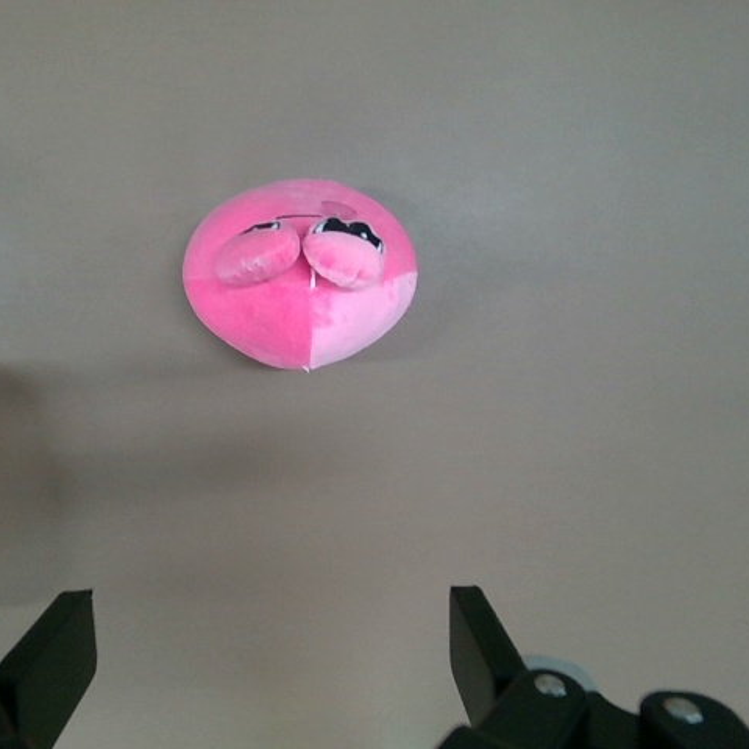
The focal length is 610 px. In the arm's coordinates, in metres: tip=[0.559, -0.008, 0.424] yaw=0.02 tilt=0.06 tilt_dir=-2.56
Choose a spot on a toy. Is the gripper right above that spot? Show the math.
Toy: pixel (298, 292)
Where the gripper would land: (318, 373)
Offset right in the picture ≈ -0.009 m
Offset up in the picture ≈ 0.079 m
Picture right, in the arm's axes = (cos(yaw), sin(yaw)) = (cos(0.02), sin(0.02)) = (1.000, 0.020)
Picture up, in the arm's axes = (-sin(yaw), cos(yaw)) = (-0.020, 1.000)
Move = offset right × picture right + offset up × picture up = -0.009 × (1.000, 0.020) + 0.079 × (-0.020, 1.000) = (-0.011, 0.079) m
Goal = tip + move = (0.559, -0.008) + (-0.011, 0.079) = (0.548, 0.071) m
Distance to move = √((-0.011)² + 0.079²) = 0.080 m
Lined up (within 0.02 m)? 0.080 ≥ 0.02, so no
